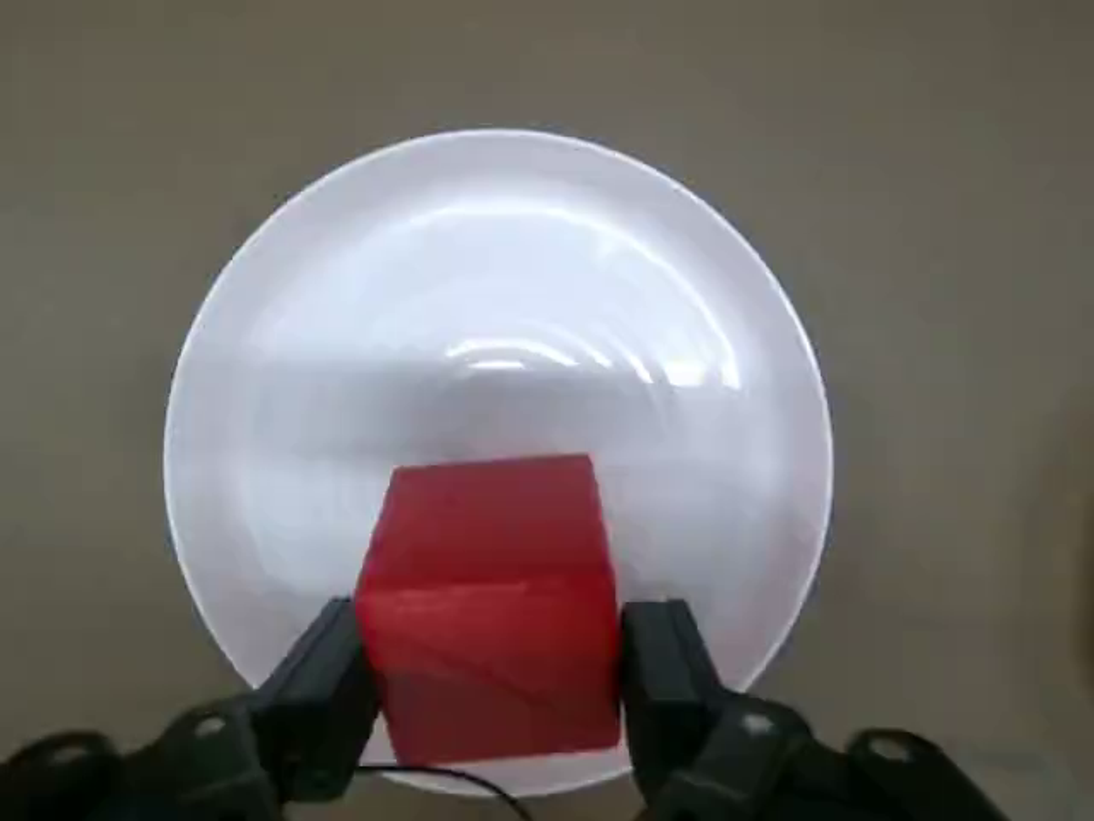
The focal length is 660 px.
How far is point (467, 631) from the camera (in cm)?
11.8
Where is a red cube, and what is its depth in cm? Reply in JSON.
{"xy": [484, 599], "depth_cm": 11.6}
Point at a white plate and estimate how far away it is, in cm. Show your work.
Location: (472, 295)
Opposite edges: (170, 405), (826, 410)
Apparent size = sqrt((826 - 170)^2 + (410 - 405)^2) = 656 px
True size ≈ 18.1 cm
Depth = focal length * true size / apparent size = 660 * 18.1 / 656 = 18.2 cm
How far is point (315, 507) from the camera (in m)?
0.197
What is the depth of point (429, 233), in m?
0.190
